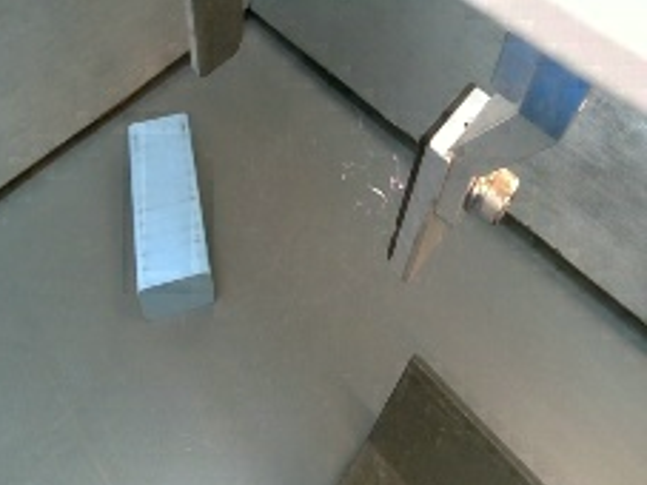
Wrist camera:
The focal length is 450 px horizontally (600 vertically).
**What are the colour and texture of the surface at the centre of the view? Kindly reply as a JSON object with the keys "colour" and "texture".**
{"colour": "grey", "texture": "smooth"}

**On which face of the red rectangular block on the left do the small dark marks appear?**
The block is light blue, not red; the marks are on its top face.

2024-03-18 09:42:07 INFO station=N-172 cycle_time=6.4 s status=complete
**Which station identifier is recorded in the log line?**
The recorded station identifier is N-172.

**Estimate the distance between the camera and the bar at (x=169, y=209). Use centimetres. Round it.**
26 centimetres.

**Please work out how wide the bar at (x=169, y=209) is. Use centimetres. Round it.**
4 centimetres.

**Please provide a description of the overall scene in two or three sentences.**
A long, light-blue rectangular block lies on a smooth grey surface, bordered by grey panels along the upper edges. To the right is an angled, flat-faced piece that appears to be part of a gripper, with a shiny rounded metallic part and a blue patch near it. A dark, angular piece extends into view from the bottom edge.

